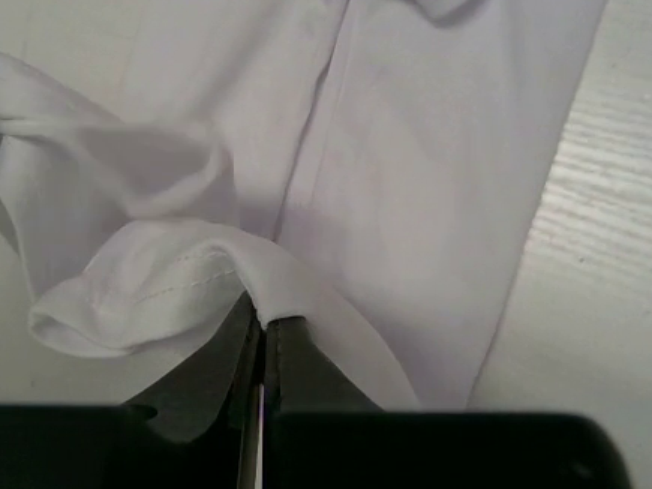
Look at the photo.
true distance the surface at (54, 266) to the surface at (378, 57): 16.7cm.
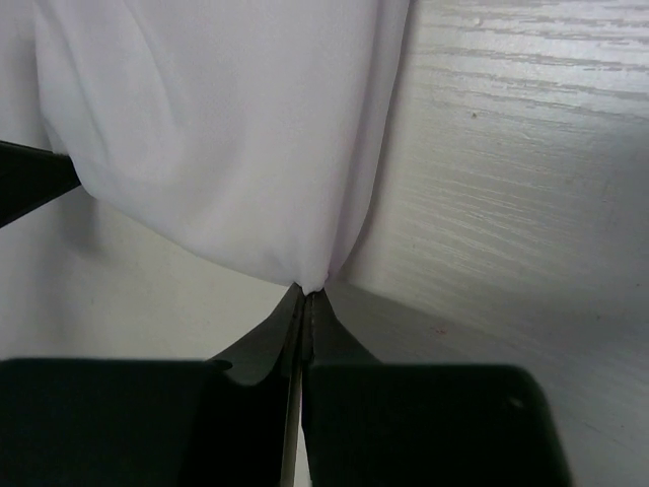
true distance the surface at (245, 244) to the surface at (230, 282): 3.5cm.
